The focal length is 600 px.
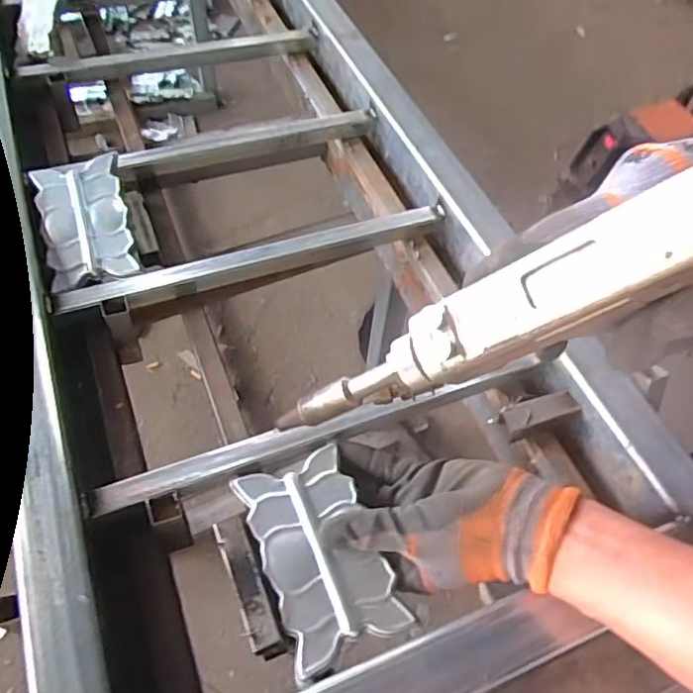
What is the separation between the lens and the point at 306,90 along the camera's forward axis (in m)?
0.75

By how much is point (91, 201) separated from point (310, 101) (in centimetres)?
32.3

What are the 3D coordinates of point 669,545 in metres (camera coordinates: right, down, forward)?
(0.180, 0.111, 0.334)

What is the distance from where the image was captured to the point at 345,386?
0.31 metres

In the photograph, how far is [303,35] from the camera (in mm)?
761

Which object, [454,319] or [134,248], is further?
[134,248]

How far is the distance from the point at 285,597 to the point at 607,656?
199 mm

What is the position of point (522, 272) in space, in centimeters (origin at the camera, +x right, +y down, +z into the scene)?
(7.2, -3.0, 24.5)

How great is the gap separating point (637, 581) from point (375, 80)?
566 mm

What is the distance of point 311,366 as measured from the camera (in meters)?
1.49

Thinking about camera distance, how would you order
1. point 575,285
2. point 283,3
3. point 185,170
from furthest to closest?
point 283,3 → point 185,170 → point 575,285

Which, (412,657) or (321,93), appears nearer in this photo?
(412,657)

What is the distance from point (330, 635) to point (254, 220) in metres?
1.45

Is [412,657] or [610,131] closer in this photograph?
[412,657]

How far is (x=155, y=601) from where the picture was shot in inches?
16.12

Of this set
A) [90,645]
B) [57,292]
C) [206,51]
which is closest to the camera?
[90,645]

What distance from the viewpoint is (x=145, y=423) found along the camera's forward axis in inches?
55.89

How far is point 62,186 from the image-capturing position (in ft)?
1.82

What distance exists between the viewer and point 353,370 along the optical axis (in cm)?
152.3

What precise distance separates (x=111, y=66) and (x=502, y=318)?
0.64 metres

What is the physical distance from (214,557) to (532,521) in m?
0.98

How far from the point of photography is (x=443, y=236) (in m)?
0.60

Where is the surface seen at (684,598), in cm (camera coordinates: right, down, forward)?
(17.0, 12.7, 30.1)
